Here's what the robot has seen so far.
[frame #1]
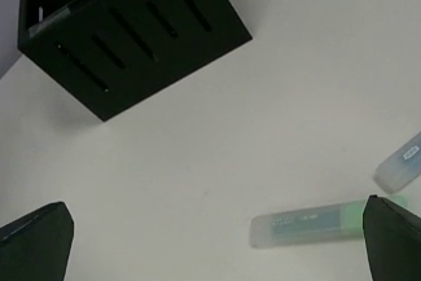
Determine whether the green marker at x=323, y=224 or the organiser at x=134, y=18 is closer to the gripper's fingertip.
The green marker.

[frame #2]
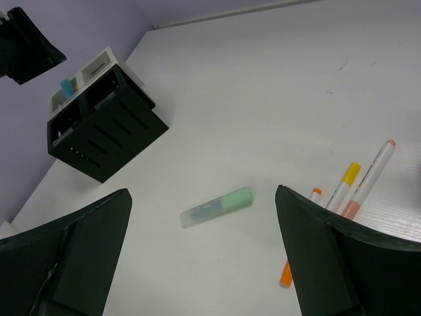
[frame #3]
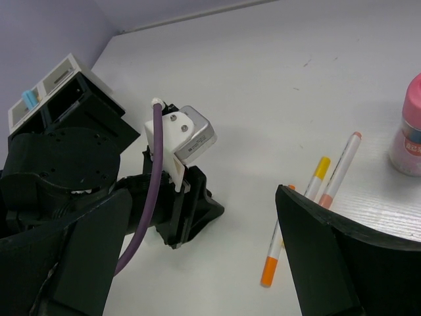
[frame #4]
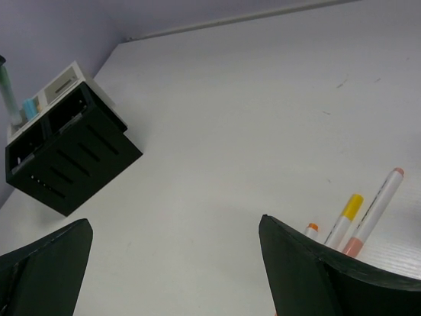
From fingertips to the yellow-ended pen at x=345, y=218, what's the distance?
23.8 cm.

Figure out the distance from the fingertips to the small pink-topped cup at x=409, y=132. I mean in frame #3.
20.3 cm.

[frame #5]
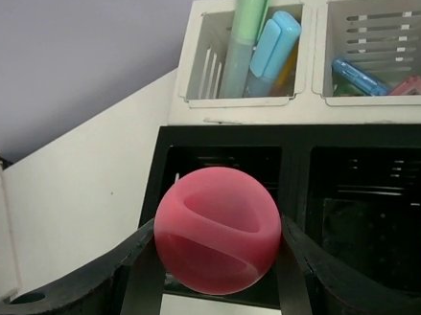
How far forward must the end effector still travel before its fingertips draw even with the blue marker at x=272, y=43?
14.7 cm.

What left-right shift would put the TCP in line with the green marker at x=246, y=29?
Right 1.4 cm.

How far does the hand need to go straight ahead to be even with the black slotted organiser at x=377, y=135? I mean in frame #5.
7.1 cm.

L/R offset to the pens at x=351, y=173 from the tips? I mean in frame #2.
Right 17.6 cm.

